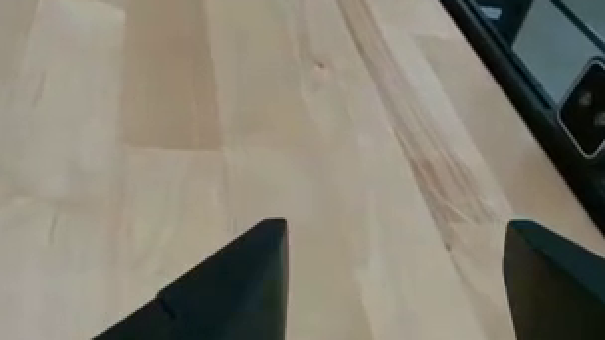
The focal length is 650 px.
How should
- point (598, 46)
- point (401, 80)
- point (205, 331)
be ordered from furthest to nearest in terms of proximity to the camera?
point (598, 46), point (401, 80), point (205, 331)

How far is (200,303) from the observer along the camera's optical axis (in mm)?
75

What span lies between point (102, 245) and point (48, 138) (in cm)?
6.6

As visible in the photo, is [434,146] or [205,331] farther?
[434,146]

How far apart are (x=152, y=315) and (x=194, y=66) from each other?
0.949ft

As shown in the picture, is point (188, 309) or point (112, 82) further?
point (112, 82)

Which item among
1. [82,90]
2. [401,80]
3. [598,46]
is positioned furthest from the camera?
[598,46]

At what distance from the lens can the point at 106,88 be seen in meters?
0.32

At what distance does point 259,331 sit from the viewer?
0.08m

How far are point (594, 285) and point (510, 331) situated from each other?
7.58 inches

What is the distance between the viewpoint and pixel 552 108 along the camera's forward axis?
1.283ft

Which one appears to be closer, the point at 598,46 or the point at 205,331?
the point at 205,331

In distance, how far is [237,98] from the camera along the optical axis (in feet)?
1.11

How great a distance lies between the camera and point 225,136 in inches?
12.23

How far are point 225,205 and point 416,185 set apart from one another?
0.319ft

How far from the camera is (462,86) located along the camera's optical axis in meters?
0.41

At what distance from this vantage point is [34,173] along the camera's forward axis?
0.871 ft

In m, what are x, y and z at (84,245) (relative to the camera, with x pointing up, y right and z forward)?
(-0.028, -0.080, 0.244)

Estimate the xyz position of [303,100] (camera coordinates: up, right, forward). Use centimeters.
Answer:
(3.8, 0.1, 34.9)

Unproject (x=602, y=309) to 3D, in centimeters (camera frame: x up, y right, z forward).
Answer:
(-1.6, 3.5, 7.4)

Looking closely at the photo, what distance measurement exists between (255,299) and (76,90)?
26.0cm

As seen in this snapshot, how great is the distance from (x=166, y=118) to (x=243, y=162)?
0.04 meters

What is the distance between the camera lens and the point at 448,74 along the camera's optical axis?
413 mm
